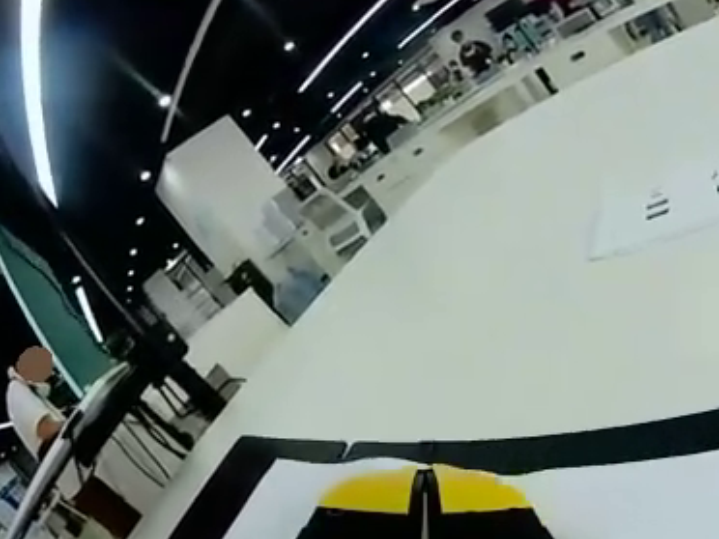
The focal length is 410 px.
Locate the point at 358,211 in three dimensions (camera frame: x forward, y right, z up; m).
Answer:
(3.070, -0.011, 0.438)

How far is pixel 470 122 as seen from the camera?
254.4 centimetres

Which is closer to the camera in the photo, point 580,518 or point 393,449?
point 580,518

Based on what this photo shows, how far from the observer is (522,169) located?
398mm

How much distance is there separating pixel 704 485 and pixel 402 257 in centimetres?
38.9

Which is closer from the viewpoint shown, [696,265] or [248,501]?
[696,265]

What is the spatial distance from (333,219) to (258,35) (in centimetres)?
234.5

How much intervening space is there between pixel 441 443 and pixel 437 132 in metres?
2.501

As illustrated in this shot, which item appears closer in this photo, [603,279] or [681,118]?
[603,279]

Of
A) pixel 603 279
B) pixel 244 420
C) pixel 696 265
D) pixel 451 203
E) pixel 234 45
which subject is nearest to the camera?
pixel 696 265

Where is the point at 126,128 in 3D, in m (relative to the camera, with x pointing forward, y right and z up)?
(3.529, -2.428, 1.449)

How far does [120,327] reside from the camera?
49.6cm

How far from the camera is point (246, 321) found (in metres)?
1.859

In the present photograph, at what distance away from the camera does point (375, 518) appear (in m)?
0.073

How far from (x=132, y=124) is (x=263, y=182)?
65.81 inches

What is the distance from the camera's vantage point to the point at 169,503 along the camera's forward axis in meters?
0.334

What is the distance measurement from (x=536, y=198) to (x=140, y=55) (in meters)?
3.750

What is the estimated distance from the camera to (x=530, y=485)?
9.7 cm

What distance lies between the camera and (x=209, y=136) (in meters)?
4.495

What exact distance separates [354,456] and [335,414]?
5.7cm

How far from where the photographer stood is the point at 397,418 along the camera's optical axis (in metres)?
0.193

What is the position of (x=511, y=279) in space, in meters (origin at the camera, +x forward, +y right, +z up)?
(0.226, 0.088, -0.005)

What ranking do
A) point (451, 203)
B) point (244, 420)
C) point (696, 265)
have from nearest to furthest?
point (696, 265)
point (244, 420)
point (451, 203)
